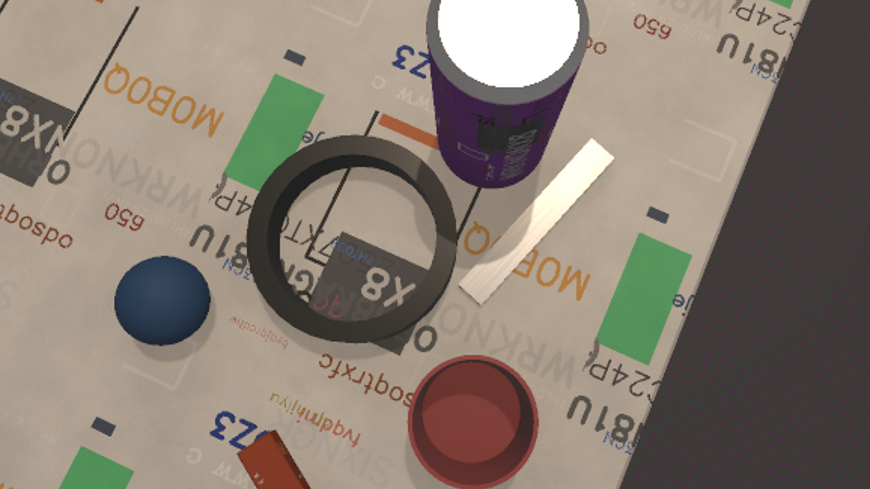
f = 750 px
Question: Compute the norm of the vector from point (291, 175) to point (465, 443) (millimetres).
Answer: 145

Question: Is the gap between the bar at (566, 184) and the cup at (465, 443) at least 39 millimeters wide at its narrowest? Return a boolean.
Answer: false

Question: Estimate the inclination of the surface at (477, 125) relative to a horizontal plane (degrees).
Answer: 90

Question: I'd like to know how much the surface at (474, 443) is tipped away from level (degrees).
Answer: 0

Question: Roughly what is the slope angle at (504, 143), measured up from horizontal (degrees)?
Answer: 90

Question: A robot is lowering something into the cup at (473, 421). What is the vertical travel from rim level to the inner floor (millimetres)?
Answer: 50

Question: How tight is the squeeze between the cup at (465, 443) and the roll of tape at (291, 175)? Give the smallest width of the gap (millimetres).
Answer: 23

